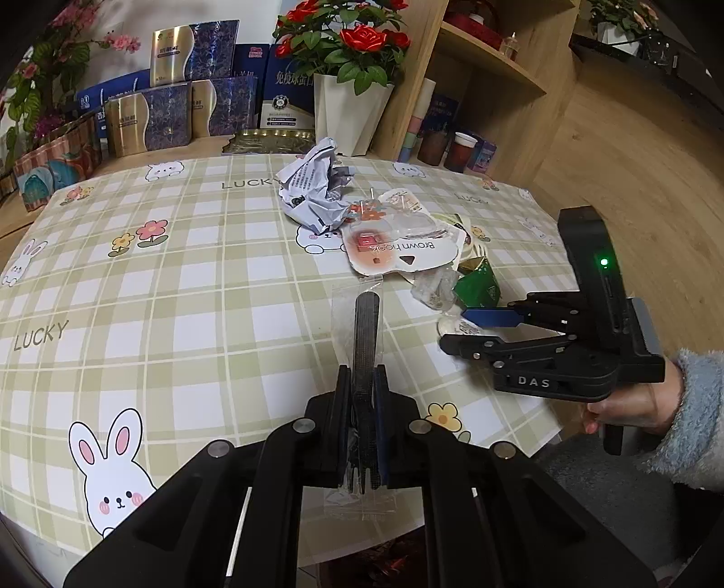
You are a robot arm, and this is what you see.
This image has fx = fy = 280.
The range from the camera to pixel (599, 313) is 11.0 centimeters.
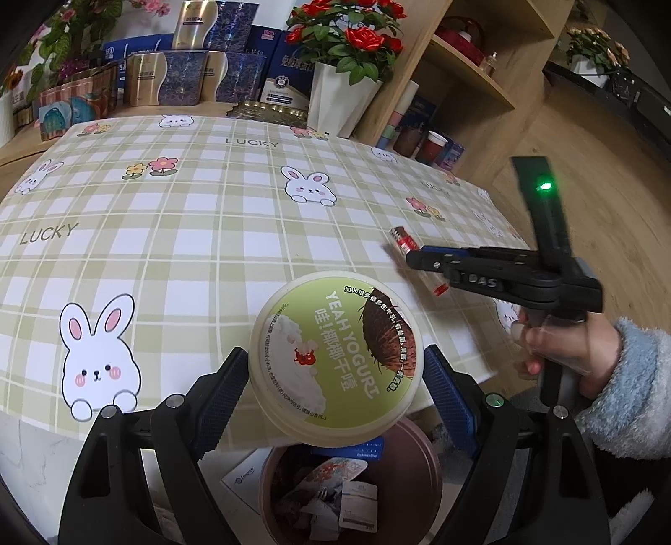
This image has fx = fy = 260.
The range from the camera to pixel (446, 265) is 17.8 centimeters.
